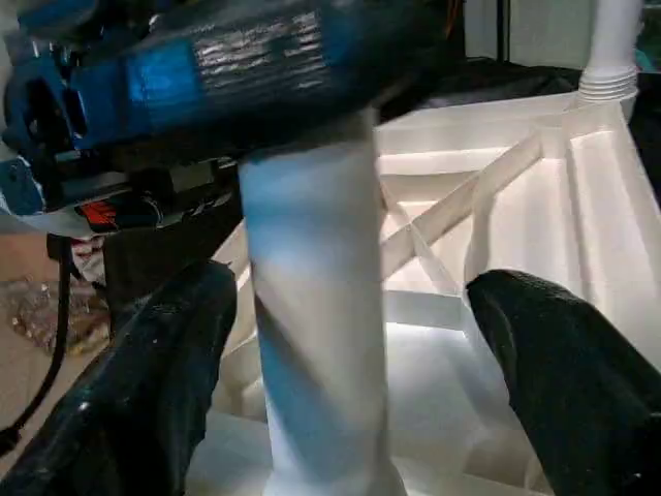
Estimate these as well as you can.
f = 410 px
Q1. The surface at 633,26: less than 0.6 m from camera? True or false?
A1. True

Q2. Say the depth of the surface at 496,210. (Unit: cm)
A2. 38.8 cm

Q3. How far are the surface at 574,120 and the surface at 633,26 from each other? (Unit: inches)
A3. 3.7 in

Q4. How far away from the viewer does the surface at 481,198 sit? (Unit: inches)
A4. 15.8 in

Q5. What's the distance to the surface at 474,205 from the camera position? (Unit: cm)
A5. 39.8 cm

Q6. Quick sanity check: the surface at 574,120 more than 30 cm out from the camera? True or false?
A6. True

